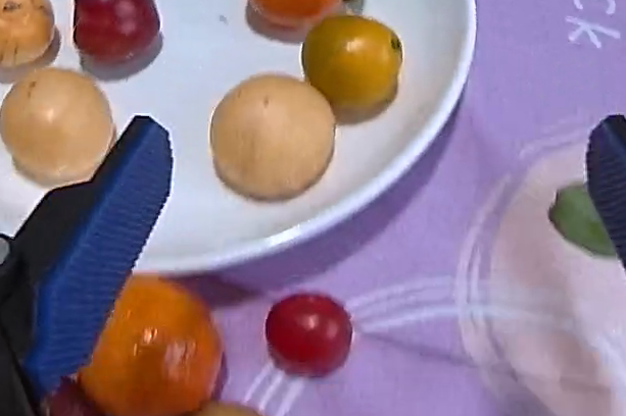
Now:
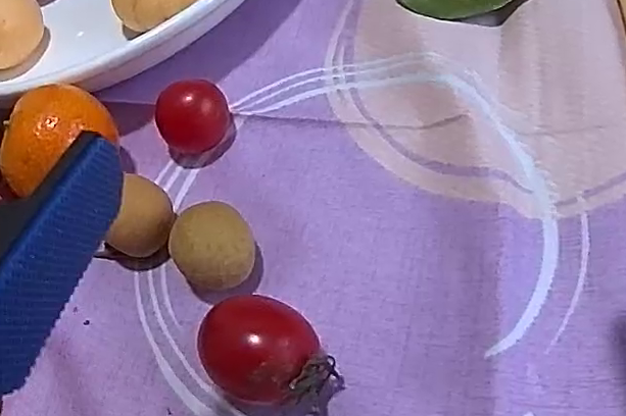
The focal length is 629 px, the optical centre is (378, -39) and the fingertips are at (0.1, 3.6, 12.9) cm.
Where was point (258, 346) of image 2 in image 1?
out of view
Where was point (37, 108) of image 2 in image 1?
[134, 319]
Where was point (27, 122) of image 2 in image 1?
[122, 338]
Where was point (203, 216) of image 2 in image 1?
out of view
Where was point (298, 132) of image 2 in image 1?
[424, 363]
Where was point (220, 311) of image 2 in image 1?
out of view
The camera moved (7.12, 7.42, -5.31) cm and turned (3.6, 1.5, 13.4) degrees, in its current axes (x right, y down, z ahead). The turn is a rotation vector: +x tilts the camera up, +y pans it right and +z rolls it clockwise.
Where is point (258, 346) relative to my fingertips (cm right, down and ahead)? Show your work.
Same point in image 1: out of view, so can't triangulate
Depth by eye: about 13.1 cm
Right of the camera: about -2.9 cm
Down from the camera: about 9.4 cm
Offset = (right, down, depth) - fingertips = (-2.9, 9.4, 13.1) - (0.1, 3.6, 12.9) = (-3.0, 5.8, 0.2) cm
Between the fingers? no
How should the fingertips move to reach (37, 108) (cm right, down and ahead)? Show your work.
Same point in image 1: (134, 319)
Lens distortion: too large to triangulate
Depth by eye: about 19.0 cm
Right of the camera: about -11.8 cm
Down from the camera: about 5.1 cm
Offset = (right, down, depth) - fingertips = (-11.8, 5.1, 19.0) - (0.1, 3.6, 12.9) = (-11.9, 1.5, 6.1) cm
Between the fingers? no
